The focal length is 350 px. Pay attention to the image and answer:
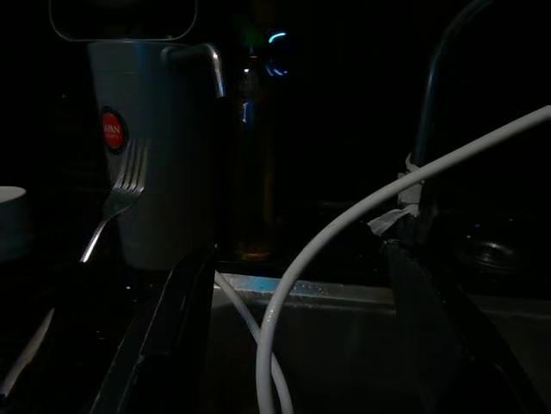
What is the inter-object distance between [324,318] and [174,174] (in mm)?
233

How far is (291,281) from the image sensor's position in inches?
10.88

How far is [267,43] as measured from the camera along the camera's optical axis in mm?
381

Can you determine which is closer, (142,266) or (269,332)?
(269,332)

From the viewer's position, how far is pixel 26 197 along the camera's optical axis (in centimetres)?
40.5

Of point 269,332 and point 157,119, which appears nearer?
point 269,332

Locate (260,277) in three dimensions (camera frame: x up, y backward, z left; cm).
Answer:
(-9.7, -42.3, 1.6)

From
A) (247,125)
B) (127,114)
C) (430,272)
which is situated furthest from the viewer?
(247,125)

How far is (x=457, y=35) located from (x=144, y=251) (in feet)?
1.289

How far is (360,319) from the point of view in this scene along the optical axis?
0.393 m

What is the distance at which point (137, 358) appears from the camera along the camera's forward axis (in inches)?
2.50

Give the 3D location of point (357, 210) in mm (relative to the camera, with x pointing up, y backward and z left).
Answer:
(-11, -293, -71)

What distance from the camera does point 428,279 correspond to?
0.083 metres

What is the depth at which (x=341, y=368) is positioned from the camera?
16.18 inches

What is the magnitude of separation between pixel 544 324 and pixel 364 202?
25.5 centimetres

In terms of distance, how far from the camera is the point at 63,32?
13.61 inches

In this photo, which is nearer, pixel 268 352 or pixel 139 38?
pixel 268 352

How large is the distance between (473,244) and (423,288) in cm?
41.9

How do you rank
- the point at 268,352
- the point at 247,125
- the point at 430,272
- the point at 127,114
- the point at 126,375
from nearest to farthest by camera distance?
1. the point at 126,375
2. the point at 430,272
3. the point at 268,352
4. the point at 127,114
5. the point at 247,125

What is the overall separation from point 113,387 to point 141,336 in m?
0.010

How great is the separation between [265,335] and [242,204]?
7.59 inches

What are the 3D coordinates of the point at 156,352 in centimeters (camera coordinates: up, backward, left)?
(-2.9, -6.4, 2.2)

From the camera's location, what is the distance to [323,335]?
0.403 m
